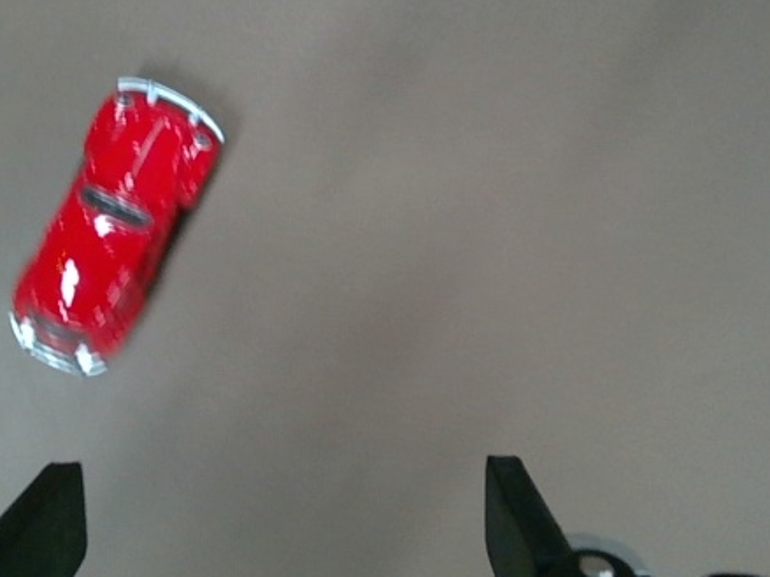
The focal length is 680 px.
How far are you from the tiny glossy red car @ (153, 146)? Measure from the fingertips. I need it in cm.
13.0
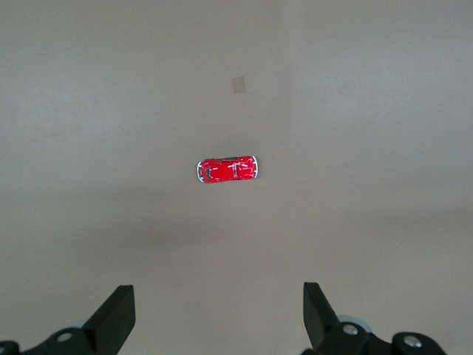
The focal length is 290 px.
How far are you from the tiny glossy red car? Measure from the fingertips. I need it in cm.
38.9
